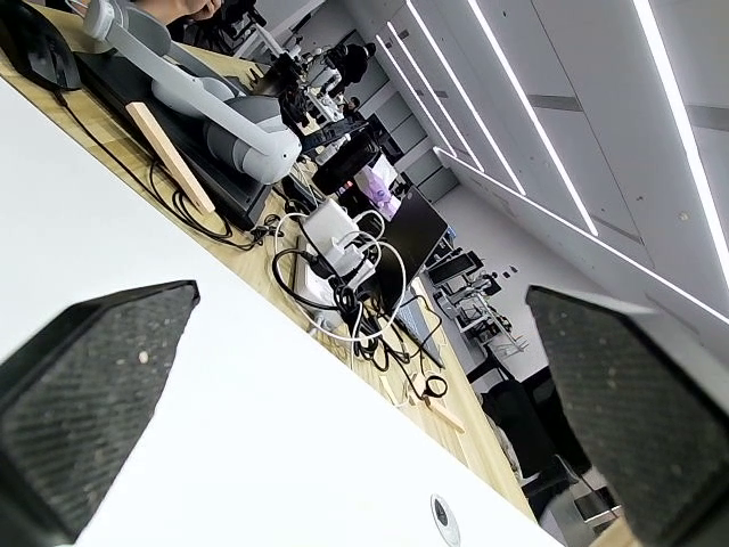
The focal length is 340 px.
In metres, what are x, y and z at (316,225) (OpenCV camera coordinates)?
(-0.076, -0.095, 0.571)

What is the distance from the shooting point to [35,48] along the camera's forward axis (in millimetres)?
319

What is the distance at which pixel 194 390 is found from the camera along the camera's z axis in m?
0.25

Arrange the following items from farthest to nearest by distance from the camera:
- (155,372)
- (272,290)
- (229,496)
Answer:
(272,290) → (229,496) → (155,372)

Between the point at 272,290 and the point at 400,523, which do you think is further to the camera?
the point at 272,290

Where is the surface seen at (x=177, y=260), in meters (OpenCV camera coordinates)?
(-0.172, -0.020, 0.323)

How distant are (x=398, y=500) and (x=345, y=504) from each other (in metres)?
0.09

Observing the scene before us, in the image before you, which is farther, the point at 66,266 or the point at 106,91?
the point at 106,91

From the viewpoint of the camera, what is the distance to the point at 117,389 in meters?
0.06

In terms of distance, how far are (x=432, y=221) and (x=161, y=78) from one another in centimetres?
61.4

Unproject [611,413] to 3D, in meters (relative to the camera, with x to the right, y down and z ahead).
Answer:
(0.044, 0.023, 0.062)

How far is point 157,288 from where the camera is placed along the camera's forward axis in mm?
74

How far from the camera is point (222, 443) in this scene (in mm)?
244

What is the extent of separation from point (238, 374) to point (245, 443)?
0.06 meters

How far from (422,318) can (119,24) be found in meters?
0.86

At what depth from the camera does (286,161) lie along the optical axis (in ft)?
1.66

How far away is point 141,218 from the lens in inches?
12.61

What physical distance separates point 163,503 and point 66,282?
5.98 inches

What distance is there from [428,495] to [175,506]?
31.9 centimetres

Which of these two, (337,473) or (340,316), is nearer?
(337,473)

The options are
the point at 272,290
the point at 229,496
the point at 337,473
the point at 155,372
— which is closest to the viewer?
the point at 155,372

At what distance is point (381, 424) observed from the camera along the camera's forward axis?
17.05 inches

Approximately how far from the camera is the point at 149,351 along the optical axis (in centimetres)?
7.0
